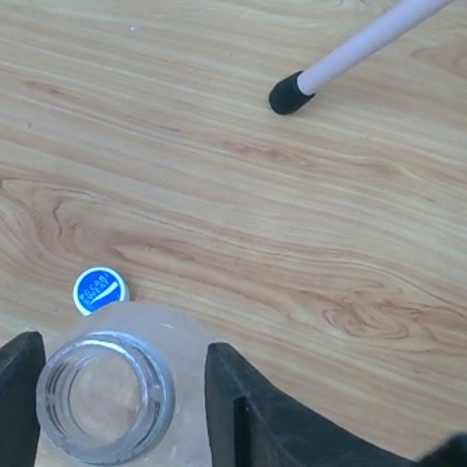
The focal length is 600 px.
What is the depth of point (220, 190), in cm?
35.6
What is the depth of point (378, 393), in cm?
32.0
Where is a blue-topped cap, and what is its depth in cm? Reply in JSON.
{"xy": [99, 290], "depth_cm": 33.2}
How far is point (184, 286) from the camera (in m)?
0.343
